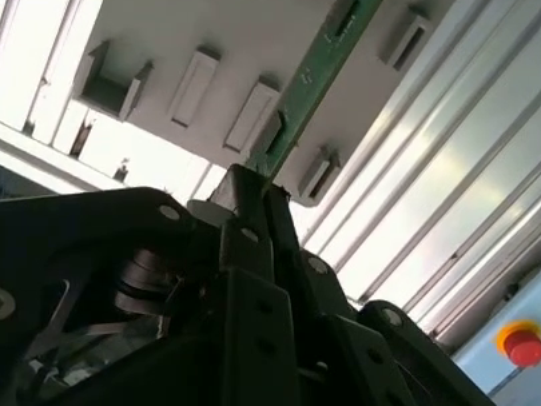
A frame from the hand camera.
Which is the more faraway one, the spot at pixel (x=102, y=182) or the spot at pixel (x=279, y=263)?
The spot at pixel (x=102, y=182).
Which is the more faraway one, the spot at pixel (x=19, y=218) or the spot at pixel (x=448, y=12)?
The spot at pixel (x=448, y=12).
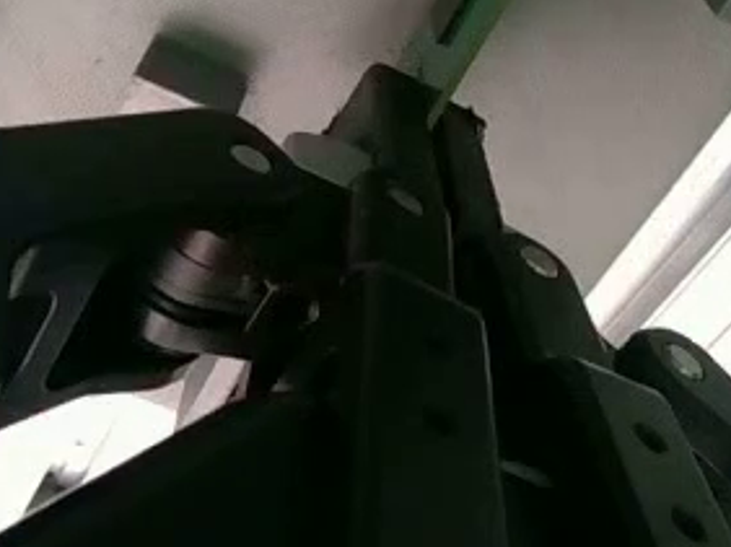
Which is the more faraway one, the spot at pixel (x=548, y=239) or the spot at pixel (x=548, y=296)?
The spot at pixel (x=548, y=239).
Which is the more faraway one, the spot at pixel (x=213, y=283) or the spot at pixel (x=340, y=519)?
The spot at pixel (x=213, y=283).
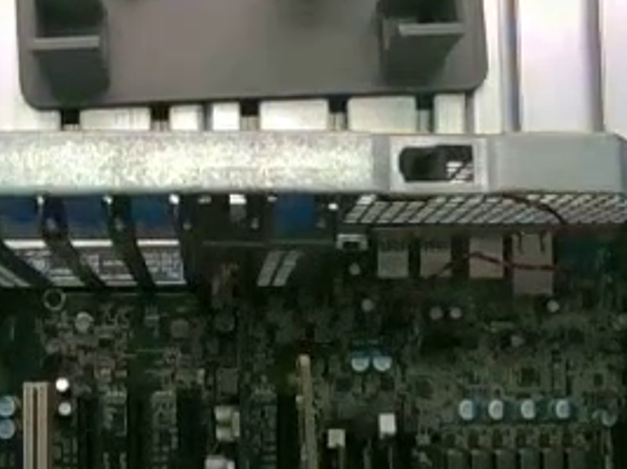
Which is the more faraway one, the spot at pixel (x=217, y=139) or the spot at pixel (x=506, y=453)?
The spot at pixel (x=506, y=453).
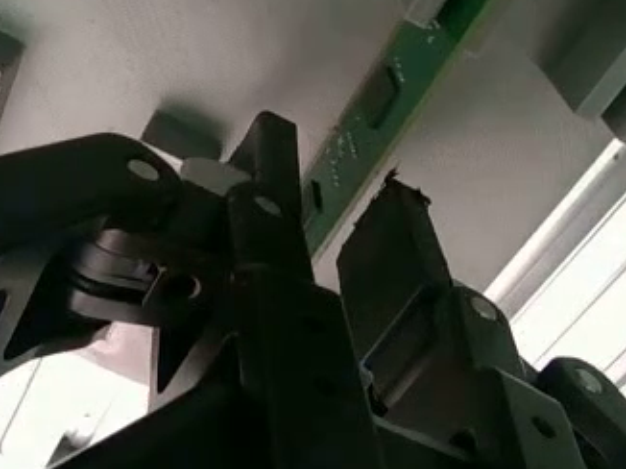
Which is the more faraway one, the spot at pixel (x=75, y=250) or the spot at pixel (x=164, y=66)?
The spot at pixel (x=164, y=66).
